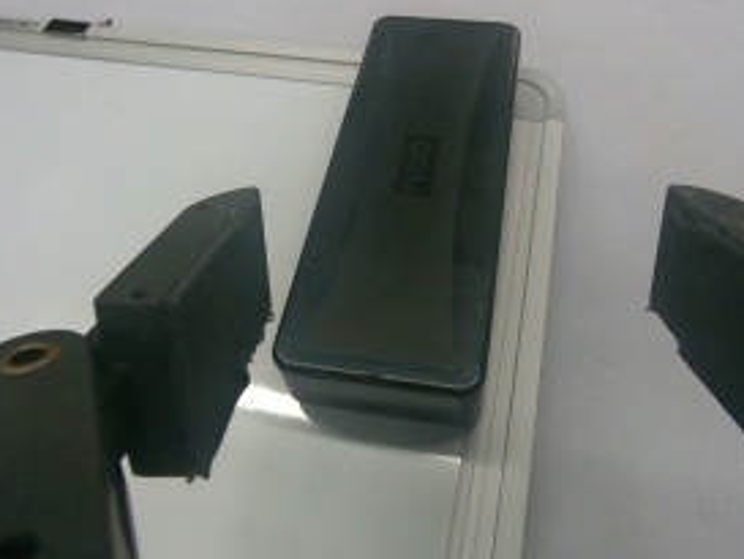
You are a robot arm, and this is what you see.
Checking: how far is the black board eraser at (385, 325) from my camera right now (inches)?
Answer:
Maybe 5.4 in.
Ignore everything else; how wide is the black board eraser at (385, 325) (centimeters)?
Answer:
About 4.8 cm.
